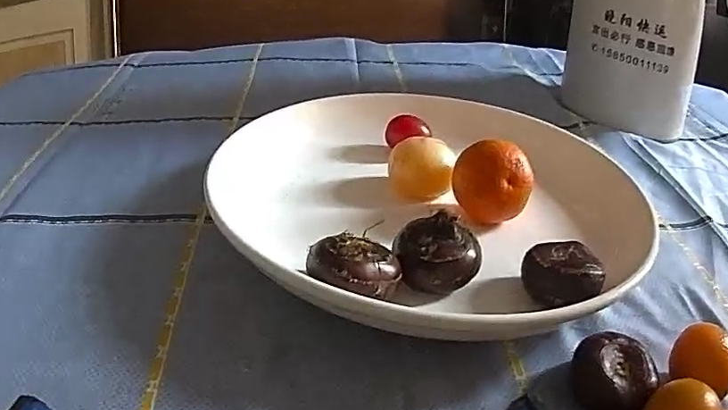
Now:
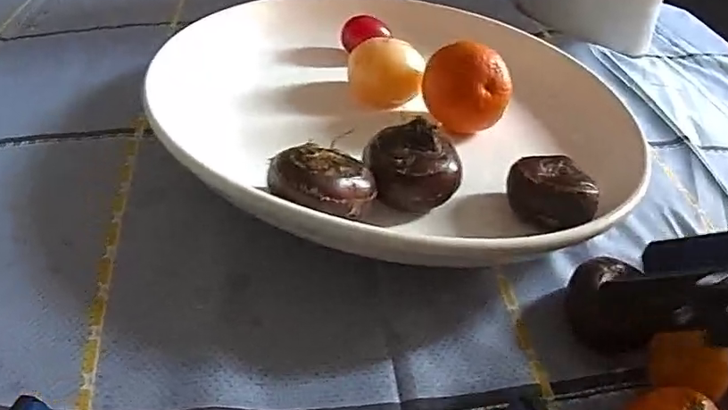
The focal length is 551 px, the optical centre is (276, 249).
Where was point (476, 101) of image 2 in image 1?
[499, 194]
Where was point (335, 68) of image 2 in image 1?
[377, 164]
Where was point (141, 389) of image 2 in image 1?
out of view
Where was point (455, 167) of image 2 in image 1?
[474, 254]
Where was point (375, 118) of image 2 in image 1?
[407, 211]
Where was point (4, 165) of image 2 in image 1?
[81, 240]
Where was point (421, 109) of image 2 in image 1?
[451, 202]
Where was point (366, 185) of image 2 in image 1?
[391, 269]
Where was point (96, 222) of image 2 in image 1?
[159, 294]
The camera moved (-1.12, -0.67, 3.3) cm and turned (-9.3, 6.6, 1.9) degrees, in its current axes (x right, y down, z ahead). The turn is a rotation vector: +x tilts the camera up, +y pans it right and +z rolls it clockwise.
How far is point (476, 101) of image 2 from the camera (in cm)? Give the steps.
Same point in image 1: (499, 194)
Lens distortion: too large to triangulate
Depth by eye ≈ 24.7 cm
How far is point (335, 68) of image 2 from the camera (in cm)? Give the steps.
Same point in image 1: (377, 164)
Lens distortion: too large to triangulate
Depth by eye ≈ 32.3 cm
